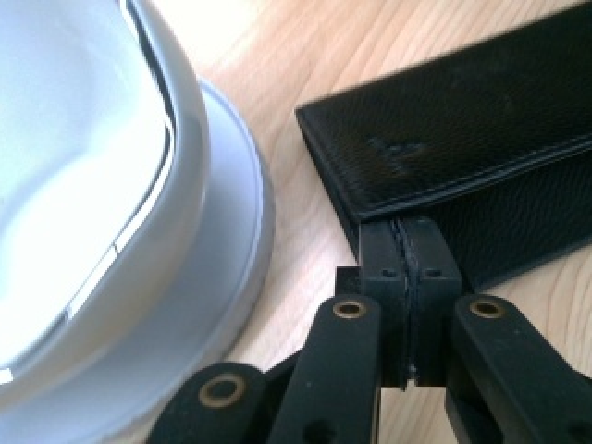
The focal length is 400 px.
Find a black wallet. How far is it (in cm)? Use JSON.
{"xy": [539, 137], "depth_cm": 11.5}
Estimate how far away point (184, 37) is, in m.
0.21
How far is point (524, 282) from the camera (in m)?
0.15
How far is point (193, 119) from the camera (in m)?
0.11
